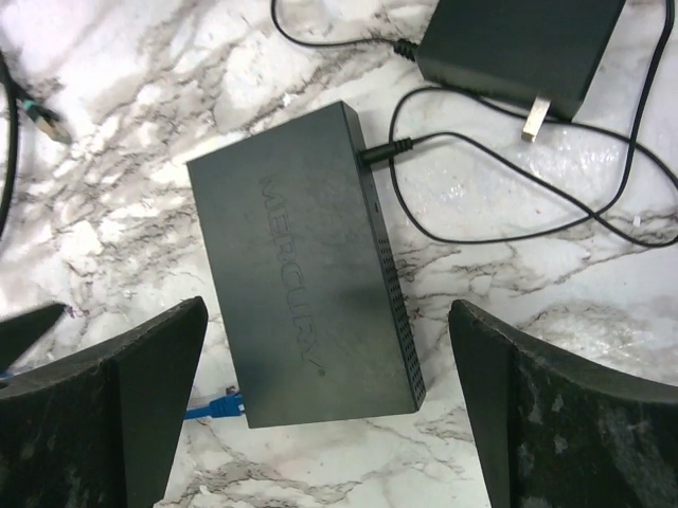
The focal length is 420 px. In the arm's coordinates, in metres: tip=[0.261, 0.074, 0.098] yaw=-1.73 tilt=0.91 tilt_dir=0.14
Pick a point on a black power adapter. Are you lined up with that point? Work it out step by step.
Black power adapter: at (519, 43)
Going straight down, the gripper lands at: (374, 294)
Gap right in the picture ≈ 0.068 m
Gap up in the picture ≈ 0.106 m
Picture right, in the arm's axes = (cos(yaw), sin(yaw)) = (cos(-1.73), sin(-1.73)) = (-0.159, -0.987)
Picture up, in the arm's axes = (-sin(yaw), cos(yaw)) = (0.987, -0.159)
Move = gap right × picture right + gap up × picture up = 0.068 × (-0.159, -0.987) + 0.106 × (0.987, -0.159) = (0.094, -0.084) m
Goal = tip + move = (0.261, 0.074) + (0.094, -0.084) = (0.355, -0.010) m
Length of the move = √(0.094² + (-0.084)²) = 0.126 m
Lined up (within 0.02 m)? 0.126 ≥ 0.02, so no
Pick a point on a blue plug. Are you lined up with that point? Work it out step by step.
Blue plug: at (217, 404)
Going straight down, the gripper lands at: (374, 294)
Gap right in the picture ≈ -0.105 m
Gap up in the picture ≈ -0.072 m
Picture right, in the arm's axes = (cos(yaw), sin(yaw)) = (cos(-1.73), sin(-1.73)) = (-0.159, -0.987)
Picture up, in the arm's axes = (-sin(yaw), cos(yaw)) = (0.987, -0.159)
Move = gap right × picture right + gap up × picture up = -0.105 × (-0.159, -0.987) + (-0.072) × (0.987, -0.159) = (-0.054, 0.115) m
Goal = tip + move = (0.261, 0.074) + (-0.054, 0.115) = (0.207, 0.189) m
Length of the move = √((-0.054)² + 0.115²) = 0.127 m
Lined up (within 0.02 m)? 0.127 ≥ 0.02, so no
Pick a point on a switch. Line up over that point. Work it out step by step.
Switch: at (308, 275)
Going straight down, the gripper lands at: (374, 294)
Gap right in the picture ≈ -0.035 m
Gap up in the picture ≈ 0.009 m
Picture right, in the arm's axes = (cos(yaw), sin(yaw)) = (cos(-1.73), sin(-1.73)) = (-0.159, -0.987)
Picture up, in the arm's axes = (-sin(yaw), cos(yaw)) = (0.987, -0.159)
Move = gap right × picture right + gap up × picture up = -0.035 × (-0.159, -0.987) + 0.009 × (0.987, -0.159) = (0.014, 0.033) m
Goal = tip + move = (0.261, 0.074) + (0.014, 0.033) = (0.275, 0.107) m
Length of the move = √(0.014² + 0.033²) = 0.036 m
Lined up before moving (within 0.02 m)? 0.036 ≥ 0.02, so no
